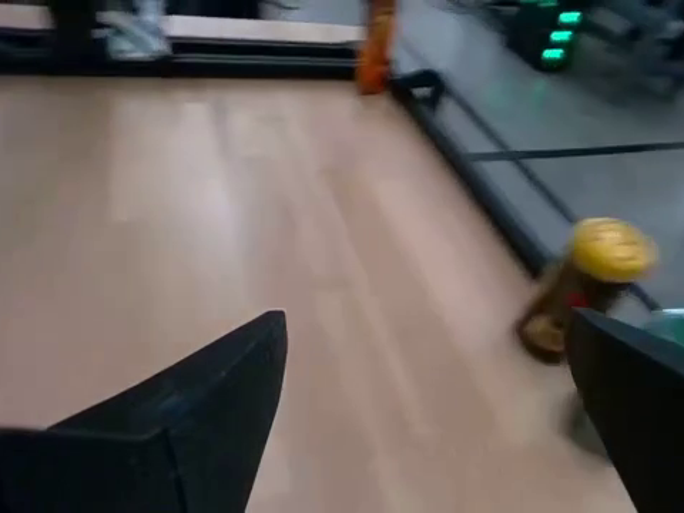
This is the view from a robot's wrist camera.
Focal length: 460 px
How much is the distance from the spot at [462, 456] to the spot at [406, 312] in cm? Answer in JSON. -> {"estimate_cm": 11.3}
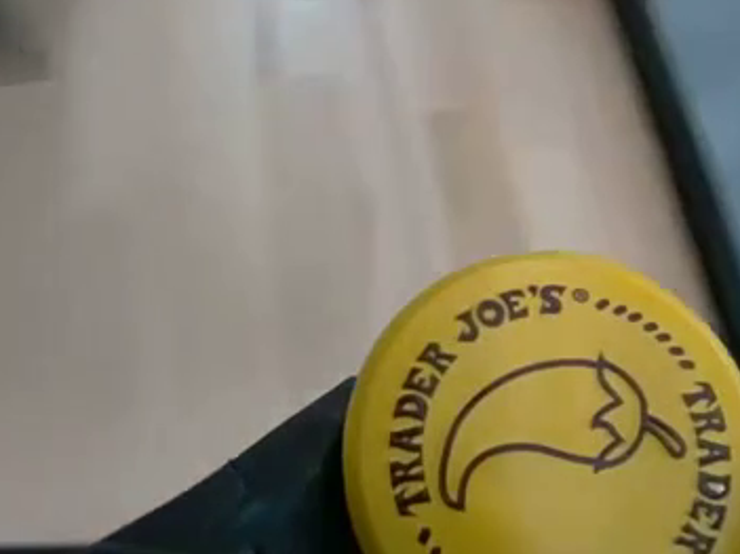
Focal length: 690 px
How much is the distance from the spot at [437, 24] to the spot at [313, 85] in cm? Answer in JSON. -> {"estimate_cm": 9.5}
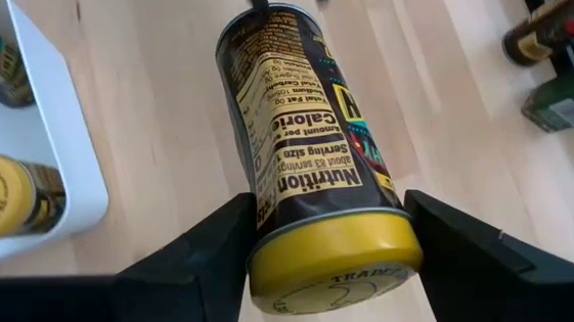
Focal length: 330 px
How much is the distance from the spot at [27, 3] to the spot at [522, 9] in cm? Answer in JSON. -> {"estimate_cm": 53.0}
